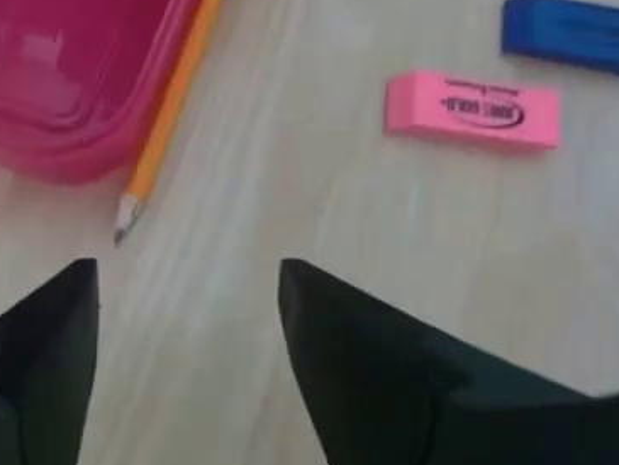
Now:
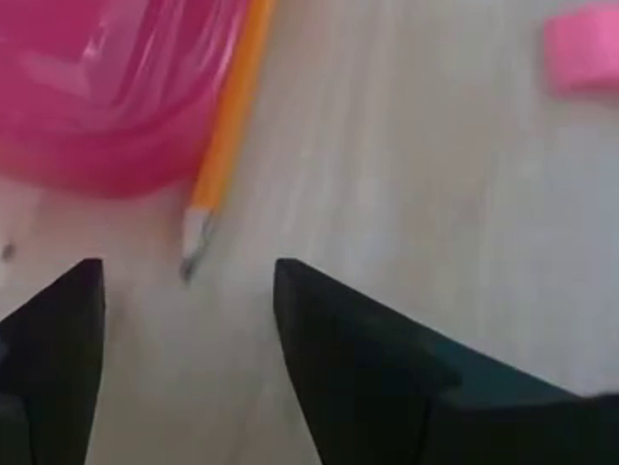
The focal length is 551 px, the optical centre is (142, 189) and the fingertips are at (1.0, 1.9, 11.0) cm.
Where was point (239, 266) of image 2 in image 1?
[157, 237]
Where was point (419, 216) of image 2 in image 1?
[280, 213]
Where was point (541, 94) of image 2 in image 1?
[378, 131]
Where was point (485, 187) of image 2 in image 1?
[328, 196]
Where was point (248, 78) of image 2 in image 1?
[174, 100]
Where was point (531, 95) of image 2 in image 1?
[371, 131]
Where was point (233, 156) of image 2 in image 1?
[157, 158]
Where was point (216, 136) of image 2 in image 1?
[150, 139]
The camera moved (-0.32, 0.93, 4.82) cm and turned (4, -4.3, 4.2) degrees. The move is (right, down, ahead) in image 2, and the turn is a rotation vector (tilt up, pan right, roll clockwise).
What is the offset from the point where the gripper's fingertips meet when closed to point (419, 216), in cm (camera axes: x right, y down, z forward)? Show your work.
Same point in image 1: (280, 213)
Lens distortion: small
With the camera's turn undone = (280, 213) rotated by (-4, 4.3, -4.2) degrees = (329, 241)
Parallax in x = 329 − 419 = -90 px
Pixels from centre = 329 − 142 = 187 px
Depth = (focal length × move right − pixels from centre × move ahead) ÷ parallax = (551 × (-0.32) − 187 × 4.82) ÷ (-90) = (-176.32 − 901.34) ÷ (-90) = -1077.66 ÷ (-90) = 12.0 cm
Right of the camera = (x − centre x) × depth ÷ focal length = (419 − 142) × 12.0 ÷ 551 = 6.0 cm
Down from the camera = (y − centre y) × depth ÷ focal length = (216 − 189) × 12.0 ÷ 551 = 0.6 cm
From the fingertips = (right, down, depth) − fingertips = (6.0, 0.6, 12.0) − (1.0, 1.9, 11.0) = (5.0, -1.3, 1.0) cm
Between the fingers? no
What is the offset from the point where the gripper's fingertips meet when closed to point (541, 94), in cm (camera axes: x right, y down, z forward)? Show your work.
Same point in image 1: (378, 131)
Lens distortion: small
With the camera's turn undone = (378, 131) rotated by (-4, 4.3, -4.2) degrees = (423, 149)
Parallax in x = 423 − 541 = -118 px
Pixels from centre = 423 − 142 = 281 px
Depth = (focal length × move right − pixels from centre × move ahead) ÷ parallax = (551 × (-0.32) − 281 × 4.82) ÷ (-118) = (-176.32 − 1354.42) ÷ (-118) = -1530.74 ÷ (-118) = 13.0 cm
Right of the camera ≈ 9.6 cm
Down from the camera ≈ -2.3 cm
From the fingertips = (right, down, depth) − fingertips = (9.6, -2.3, 13.0) − (1.0, 1.9, 11.0) = (8.6, -4.2, 2.0) cm
Between the fingers? no
